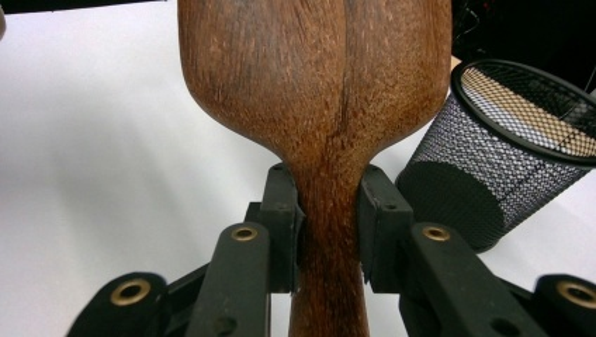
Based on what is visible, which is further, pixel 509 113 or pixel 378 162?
pixel 378 162

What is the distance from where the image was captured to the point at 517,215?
0.17m

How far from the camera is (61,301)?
0.16 meters

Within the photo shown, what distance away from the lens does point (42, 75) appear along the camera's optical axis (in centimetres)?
27.4

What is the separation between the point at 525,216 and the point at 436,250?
0.515ft

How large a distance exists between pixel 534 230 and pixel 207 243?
0.784 feet

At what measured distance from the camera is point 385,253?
0.241 ft

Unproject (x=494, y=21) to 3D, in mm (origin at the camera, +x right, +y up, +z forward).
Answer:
(1001, 746, 1543)

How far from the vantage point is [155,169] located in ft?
0.73

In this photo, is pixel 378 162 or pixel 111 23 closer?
pixel 378 162

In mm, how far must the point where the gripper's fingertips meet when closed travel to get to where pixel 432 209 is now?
117

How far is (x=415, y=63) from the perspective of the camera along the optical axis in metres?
0.09

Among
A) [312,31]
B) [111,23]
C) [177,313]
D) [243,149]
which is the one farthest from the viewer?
[111,23]

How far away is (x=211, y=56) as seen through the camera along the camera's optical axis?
0.09 metres

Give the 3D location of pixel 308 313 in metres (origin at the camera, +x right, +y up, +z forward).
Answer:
(0.003, -0.038, 0.080)

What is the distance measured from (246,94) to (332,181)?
1.36 inches

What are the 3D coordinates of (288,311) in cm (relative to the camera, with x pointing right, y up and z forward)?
(-0.5, -8.0, 17.1)

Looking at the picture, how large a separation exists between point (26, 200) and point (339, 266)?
0.21 m

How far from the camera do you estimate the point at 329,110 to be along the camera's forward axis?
3.40 inches

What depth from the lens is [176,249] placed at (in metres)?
0.18

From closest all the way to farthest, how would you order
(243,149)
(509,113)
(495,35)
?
(509,113)
(243,149)
(495,35)

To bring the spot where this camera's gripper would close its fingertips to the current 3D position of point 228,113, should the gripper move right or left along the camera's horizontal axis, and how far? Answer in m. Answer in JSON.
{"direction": "left", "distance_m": 0.029}

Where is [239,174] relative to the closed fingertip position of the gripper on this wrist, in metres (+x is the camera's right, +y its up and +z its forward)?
(-0.052, 0.002, 0.116)

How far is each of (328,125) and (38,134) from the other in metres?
0.25

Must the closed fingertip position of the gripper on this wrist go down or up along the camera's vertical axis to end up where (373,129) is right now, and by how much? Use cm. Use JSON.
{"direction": "up", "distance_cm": 1.8}

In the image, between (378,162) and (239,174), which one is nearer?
(239,174)

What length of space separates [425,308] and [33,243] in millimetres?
212
